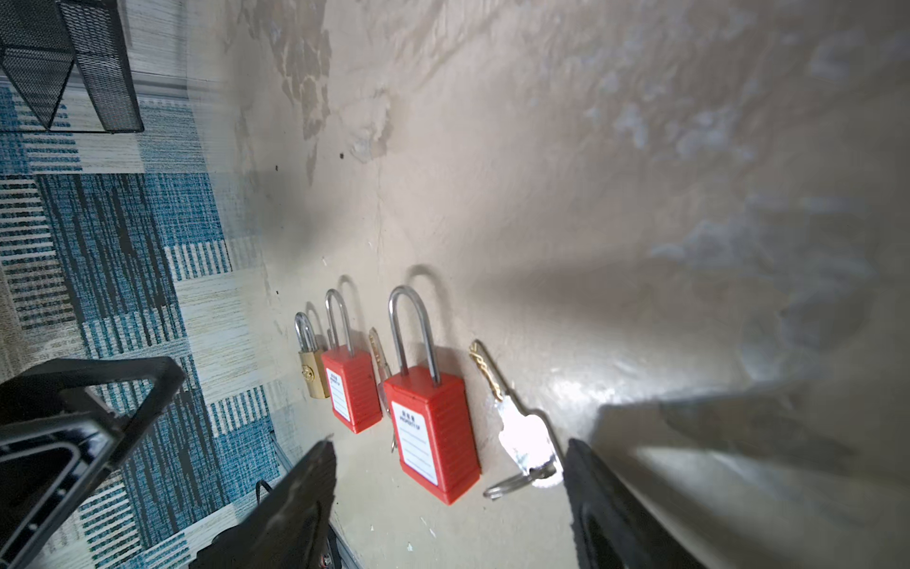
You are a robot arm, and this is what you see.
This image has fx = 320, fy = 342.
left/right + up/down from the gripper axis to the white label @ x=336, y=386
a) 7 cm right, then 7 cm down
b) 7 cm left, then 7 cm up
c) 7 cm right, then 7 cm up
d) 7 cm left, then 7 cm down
d) 7 cm left, then 7 cm down
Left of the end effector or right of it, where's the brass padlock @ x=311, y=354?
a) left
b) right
a) left
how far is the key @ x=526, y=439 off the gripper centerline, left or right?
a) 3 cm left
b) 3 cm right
b) 3 cm right
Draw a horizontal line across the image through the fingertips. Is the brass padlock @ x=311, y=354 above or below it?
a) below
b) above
b) above
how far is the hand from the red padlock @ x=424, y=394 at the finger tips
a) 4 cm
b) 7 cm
a) 4 cm
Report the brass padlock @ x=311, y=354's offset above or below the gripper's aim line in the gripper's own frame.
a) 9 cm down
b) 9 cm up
a) 9 cm down
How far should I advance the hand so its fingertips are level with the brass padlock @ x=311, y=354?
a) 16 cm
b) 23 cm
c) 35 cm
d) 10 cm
a) 16 cm
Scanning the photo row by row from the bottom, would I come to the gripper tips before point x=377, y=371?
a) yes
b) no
a) yes
